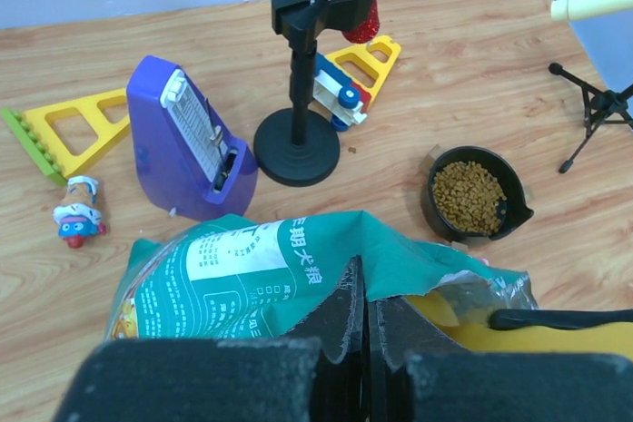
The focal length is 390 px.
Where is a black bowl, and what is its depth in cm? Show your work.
Position in the image: (519, 213)
Opposite edges: (424, 215), (516, 176)
Size in pixels = sqrt((516 - 424)^2 + (215 - 176)^2) = 100 px
Real size: about 13.3 cm
Depth = focal length * real size / size in pixels = 390 * 13.3 / 100 = 51.9 cm
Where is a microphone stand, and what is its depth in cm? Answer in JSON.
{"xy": [605, 103], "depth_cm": 57.3}
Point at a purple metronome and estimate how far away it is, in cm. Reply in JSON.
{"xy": [195, 163], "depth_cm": 36.4}
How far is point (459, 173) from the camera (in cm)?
51.2
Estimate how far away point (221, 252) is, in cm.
17.2
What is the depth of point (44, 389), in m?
0.38
